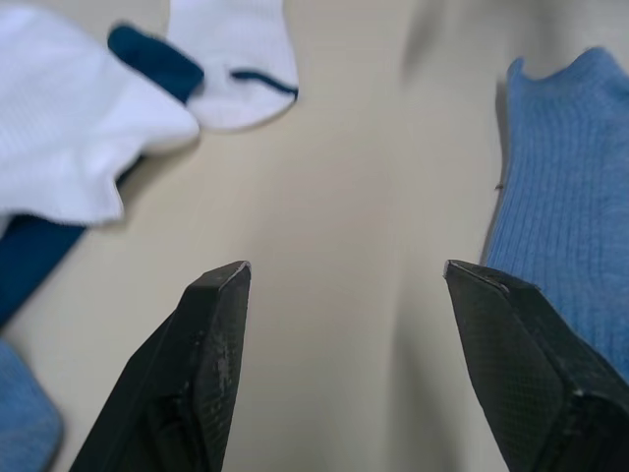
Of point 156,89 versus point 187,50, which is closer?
point 156,89

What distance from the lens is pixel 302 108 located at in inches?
8.24

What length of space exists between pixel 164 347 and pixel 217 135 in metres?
0.157

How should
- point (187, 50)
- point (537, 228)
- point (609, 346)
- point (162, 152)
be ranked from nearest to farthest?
point (609, 346) < point (537, 228) < point (162, 152) < point (187, 50)

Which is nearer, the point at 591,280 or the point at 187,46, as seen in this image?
the point at 591,280

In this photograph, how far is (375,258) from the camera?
0.150m

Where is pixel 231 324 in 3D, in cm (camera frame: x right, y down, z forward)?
(-1.6, 1.7, 7.7)

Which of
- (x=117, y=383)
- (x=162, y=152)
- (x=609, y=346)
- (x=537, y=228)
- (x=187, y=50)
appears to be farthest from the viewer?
(x=187, y=50)

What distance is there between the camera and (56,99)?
20.8 centimetres

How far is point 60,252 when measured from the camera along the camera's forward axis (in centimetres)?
15.7

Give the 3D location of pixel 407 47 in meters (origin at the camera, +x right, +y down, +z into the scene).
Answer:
(0.057, -0.116, 0.238)

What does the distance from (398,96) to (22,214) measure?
0.611ft

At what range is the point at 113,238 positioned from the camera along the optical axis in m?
0.162

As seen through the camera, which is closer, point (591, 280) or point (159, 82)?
point (591, 280)

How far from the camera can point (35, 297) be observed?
0.147 meters

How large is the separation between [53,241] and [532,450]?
174 millimetres

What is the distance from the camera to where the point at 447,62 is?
226mm

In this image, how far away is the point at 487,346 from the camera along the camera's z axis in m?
0.076

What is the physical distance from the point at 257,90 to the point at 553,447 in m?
0.202

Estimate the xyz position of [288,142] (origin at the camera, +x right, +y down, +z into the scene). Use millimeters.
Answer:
(-13, -47, 194)

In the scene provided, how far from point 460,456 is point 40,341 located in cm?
14.3

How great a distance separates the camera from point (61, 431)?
0.391 ft

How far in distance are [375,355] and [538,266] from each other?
0.066 m
